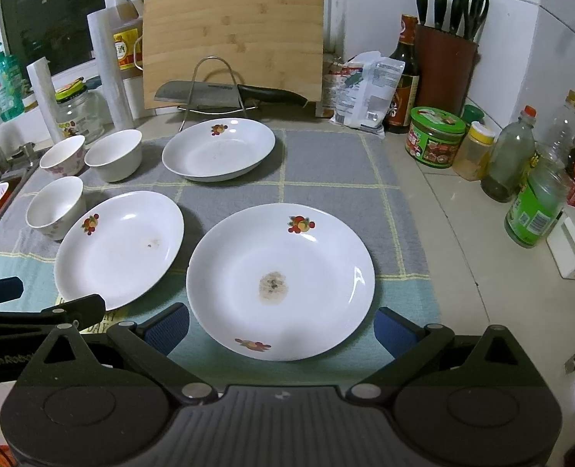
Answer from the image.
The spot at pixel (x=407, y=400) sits 1.9 in from the camera.
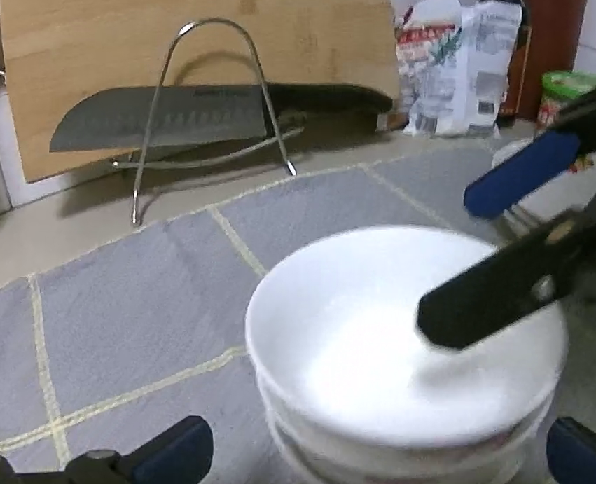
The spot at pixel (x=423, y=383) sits 7.4 in from the camera.
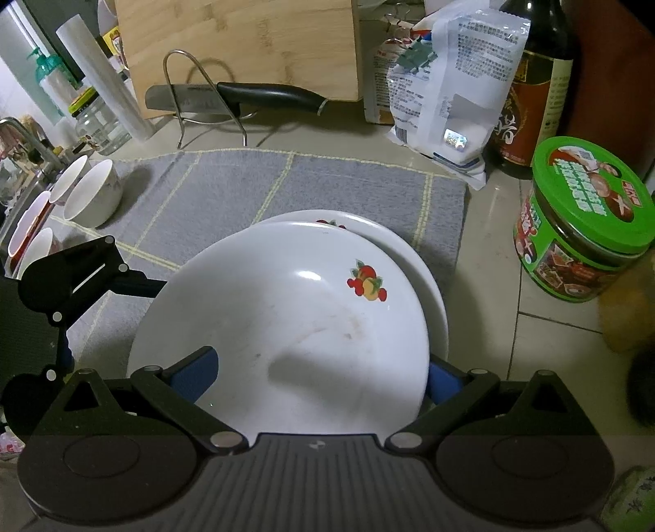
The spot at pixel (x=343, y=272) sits 6.5 in from the camera.
